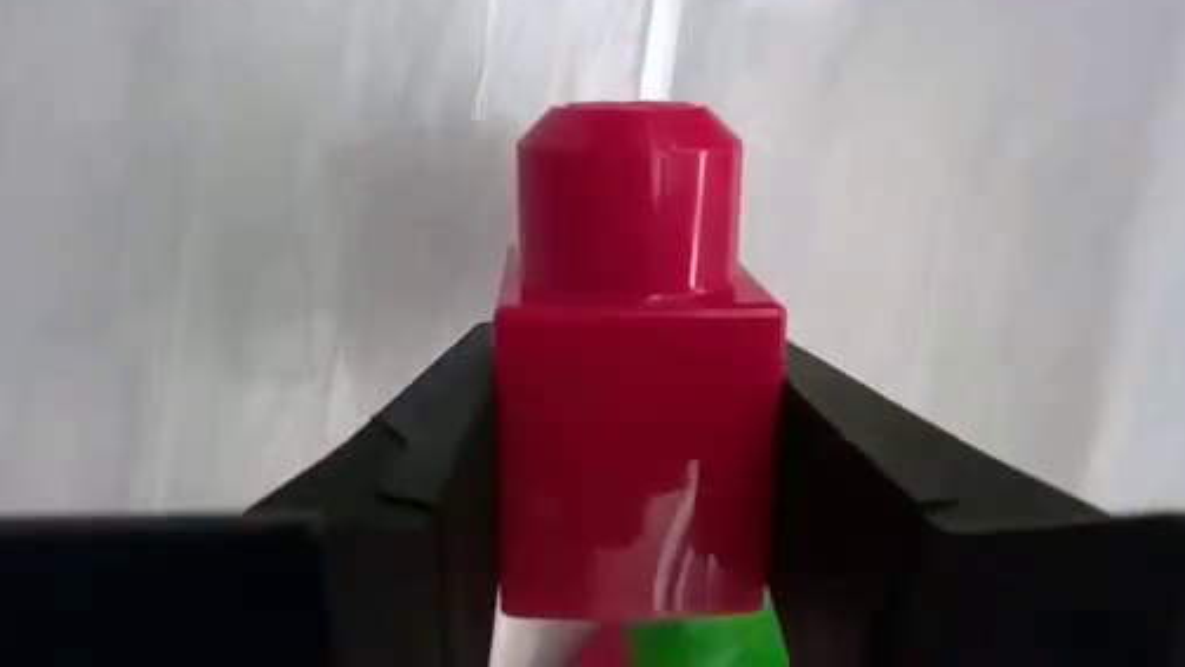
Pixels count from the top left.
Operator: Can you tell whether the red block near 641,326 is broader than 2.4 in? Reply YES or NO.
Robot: NO
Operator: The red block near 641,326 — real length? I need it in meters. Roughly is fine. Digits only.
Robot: 0.06
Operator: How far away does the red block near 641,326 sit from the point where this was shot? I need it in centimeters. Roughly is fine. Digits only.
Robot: 8
